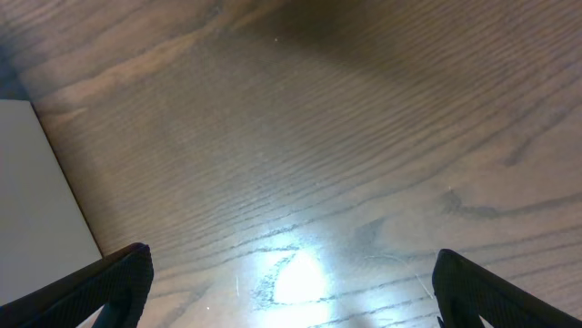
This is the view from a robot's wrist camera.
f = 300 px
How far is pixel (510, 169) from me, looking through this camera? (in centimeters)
21.9 cm

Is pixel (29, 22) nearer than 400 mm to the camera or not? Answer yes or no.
yes

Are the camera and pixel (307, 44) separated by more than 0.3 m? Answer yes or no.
no

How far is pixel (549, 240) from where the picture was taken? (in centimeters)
22.3 cm

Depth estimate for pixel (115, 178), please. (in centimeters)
25.3 cm

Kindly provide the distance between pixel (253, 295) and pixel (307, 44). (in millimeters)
212 mm

